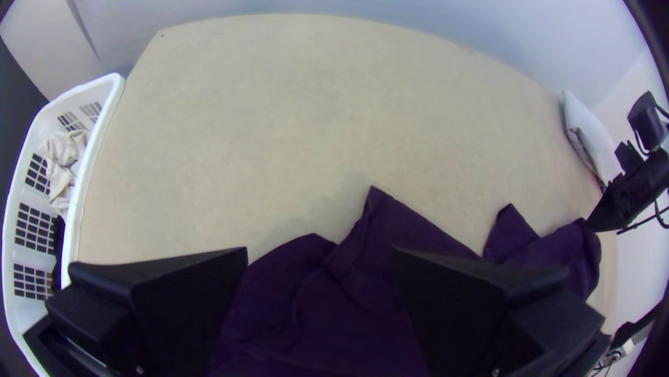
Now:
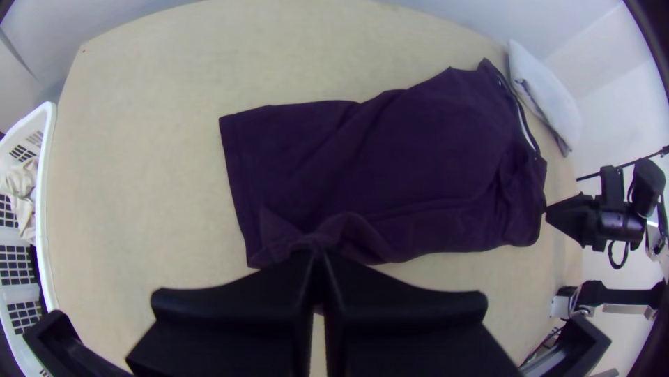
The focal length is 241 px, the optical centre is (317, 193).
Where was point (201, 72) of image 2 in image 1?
[300, 78]
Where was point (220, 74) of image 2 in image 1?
[320, 84]
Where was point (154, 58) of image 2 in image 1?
[246, 55]
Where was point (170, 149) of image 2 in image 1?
[261, 146]
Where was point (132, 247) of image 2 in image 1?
[194, 241]
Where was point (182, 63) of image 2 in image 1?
[278, 65]
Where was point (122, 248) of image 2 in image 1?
[181, 240]
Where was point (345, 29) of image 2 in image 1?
[433, 65]
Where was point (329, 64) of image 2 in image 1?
[423, 95]
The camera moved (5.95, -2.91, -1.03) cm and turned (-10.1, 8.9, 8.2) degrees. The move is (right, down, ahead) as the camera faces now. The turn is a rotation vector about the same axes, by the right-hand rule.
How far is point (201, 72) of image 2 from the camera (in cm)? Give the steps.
Same point in image 1: (300, 78)
Lens distortion: too large to triangulate
Depth ≈ 24.5 cm
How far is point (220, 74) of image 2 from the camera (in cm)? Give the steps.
Same point in image 1: (320, 84)
Lens distortion: too large to triangulate
Depth ≈ 24.9 cm
